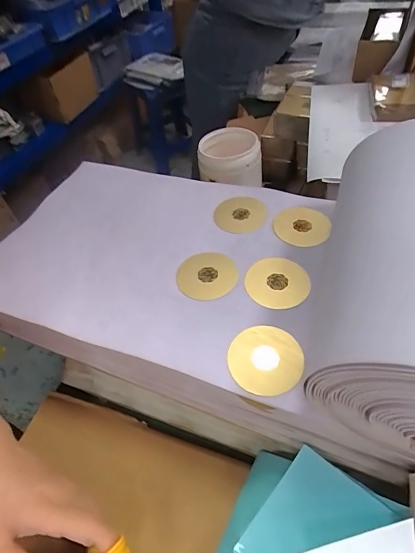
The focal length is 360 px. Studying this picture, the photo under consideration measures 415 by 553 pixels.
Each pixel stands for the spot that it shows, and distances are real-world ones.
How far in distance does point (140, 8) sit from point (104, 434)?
220.8 centimetres

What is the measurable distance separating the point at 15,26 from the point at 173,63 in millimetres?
766

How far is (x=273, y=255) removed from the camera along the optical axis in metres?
0.367

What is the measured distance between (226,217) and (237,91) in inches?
23.59

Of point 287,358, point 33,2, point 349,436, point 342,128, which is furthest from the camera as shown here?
point 33,2

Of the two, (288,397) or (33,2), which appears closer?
(288,397)

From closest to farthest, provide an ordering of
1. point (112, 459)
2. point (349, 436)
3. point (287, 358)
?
point (349, 436)
point (287, 358)
point (112, 459)

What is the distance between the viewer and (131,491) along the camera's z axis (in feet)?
1.091

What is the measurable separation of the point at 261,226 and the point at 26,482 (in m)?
0.310

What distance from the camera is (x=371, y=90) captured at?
1.834ft

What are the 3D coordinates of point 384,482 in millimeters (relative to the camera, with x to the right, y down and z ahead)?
(133, 156, 273)

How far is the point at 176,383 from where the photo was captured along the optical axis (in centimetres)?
31.2

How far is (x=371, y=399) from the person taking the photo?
0.211 meters

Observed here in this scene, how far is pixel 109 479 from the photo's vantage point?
0.338 metres

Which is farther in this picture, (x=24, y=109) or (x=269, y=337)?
(x=24, y=109)

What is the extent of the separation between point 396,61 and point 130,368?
0.591 m

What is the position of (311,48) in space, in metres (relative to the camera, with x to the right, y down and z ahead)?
(0.302, -0.663, 1.050)

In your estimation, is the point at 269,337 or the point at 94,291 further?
the point at 94,291

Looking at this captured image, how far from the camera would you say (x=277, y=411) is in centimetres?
27.9

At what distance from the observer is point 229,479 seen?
1.079 feet

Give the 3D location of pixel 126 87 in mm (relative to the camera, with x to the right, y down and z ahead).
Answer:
(-412, -960, 1835)

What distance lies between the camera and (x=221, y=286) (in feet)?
1.138

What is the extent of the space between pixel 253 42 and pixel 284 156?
361 millimetres
